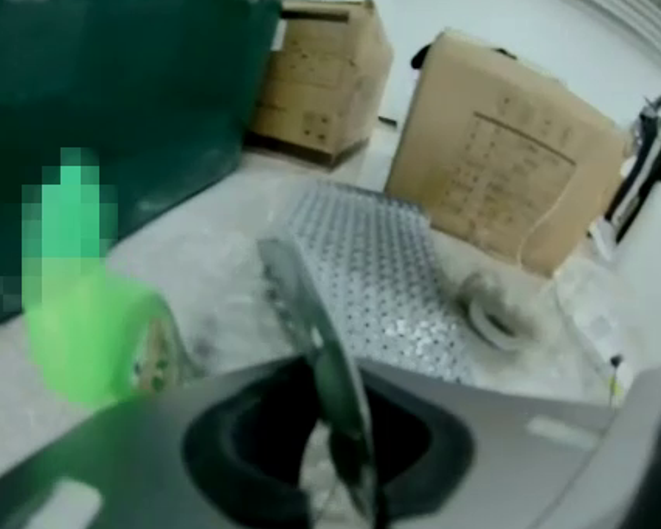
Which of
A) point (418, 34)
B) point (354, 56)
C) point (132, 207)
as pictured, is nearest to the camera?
point (132, 207)

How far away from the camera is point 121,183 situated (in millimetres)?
263

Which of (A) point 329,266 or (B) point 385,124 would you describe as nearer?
(A) point 329,266

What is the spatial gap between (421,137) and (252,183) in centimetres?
43.3

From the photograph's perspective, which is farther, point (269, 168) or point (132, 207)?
point (269, 168)

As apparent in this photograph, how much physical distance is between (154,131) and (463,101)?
58.6 cm

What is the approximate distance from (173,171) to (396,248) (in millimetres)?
464

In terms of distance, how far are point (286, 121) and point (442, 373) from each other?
2.554ft

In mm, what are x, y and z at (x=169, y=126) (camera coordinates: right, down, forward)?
(-263, -222, 295)

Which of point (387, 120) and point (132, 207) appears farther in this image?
point (387, 120)

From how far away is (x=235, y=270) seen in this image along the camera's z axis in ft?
1.124

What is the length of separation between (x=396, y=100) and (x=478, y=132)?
2.772 meters

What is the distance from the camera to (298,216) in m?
0.487

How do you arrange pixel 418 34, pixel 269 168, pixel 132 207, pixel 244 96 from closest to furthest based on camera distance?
pixel 132 207
pixel 244 96
pixel 269 168
pixel 418 34

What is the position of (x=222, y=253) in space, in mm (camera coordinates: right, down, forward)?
(-178, -16, 364)

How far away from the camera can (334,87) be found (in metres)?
0.565

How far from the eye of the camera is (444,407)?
0.206 feet

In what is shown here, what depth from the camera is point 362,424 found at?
8.8 cm

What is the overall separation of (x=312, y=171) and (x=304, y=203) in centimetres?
24.5

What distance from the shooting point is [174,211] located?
1.351 feet

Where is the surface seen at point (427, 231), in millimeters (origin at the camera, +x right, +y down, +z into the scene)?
(247, -80, 569)

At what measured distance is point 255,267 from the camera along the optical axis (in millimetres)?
350

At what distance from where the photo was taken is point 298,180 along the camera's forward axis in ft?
2.092
